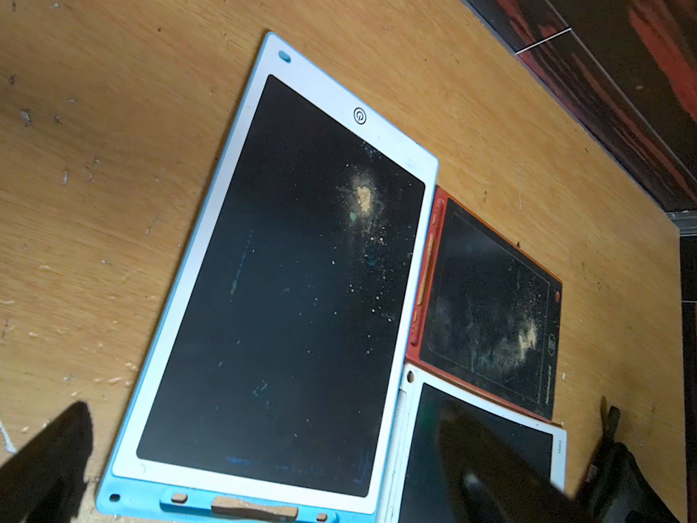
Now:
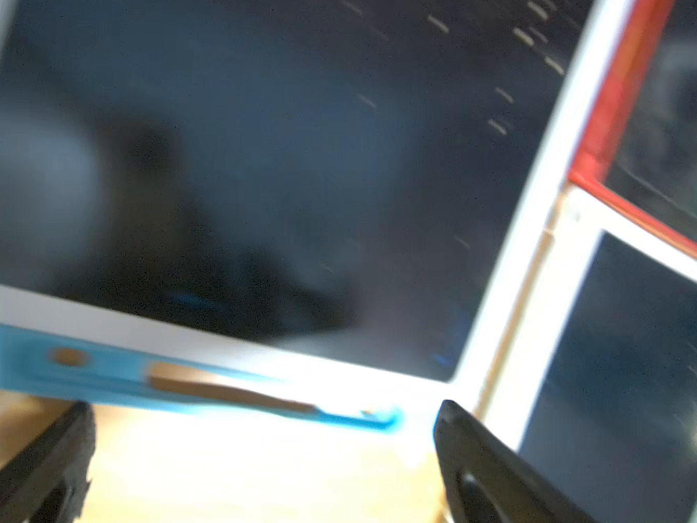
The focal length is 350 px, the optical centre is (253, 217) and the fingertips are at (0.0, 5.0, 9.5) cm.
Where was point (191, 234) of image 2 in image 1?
[236, 425]
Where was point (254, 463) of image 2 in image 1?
out of view
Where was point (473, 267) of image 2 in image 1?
[367, 426]
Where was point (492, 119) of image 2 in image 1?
[363, 347]
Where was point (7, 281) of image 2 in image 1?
[161, 460]
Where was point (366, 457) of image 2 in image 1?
out of view
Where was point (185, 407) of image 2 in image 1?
[228, 521]
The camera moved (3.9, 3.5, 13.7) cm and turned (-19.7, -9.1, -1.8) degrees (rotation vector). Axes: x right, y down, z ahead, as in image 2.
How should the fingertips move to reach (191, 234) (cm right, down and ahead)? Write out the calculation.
Same point in image 1: (236, 425)
Lens distortion: small
Corrected for the turn = (236, 425) rotated by (19.7, 9.1, 1.8) degrees = (287, 286)
Shift in x = 287 − 191 = 96 px
Pixels from centre = 287 − 253 = 34 px
Depth = (focal length × move right − pixels from centre × move ahead) / shift = (350 × 3.9 − 34 × 13.7) / 96 = (1365 − 465.8) / 96 = 899.2 / 96 = 9.4 cm
Right of the camera = (x − centre x) × depth / focal length = (191 − 253) × 9.4 / 350 = -1.7 cm
Down from the camera = (y − centre y) × depth / focal length = (234 − 217) × 9.4 / 350 = 0.5 cm
From the fingertips = (right, down, depth) − fingertips = (-1.7, 0.5, 9.4) − (0.0, 5.0, 9.5) = (-1.7, -4.5, -0.1) cm
If I closed now, would that point be between the fingertips? no
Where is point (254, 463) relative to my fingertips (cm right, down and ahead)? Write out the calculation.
Same point in image 1: out of view, so can't triangulate
Depth by eye ≈ 11.5 cm
Right of the camera ≈ 0.0 cm
Down from the camera ≈ 7.6 cm
From the fingertips = (right, down, depth) − fingertips = (0.0, 7.6, 11.5) − (0.0, 5.0, 9.5) = (0.0, 2.6, 2.0) cm
If I closed now, would that point be between the fingertips? no
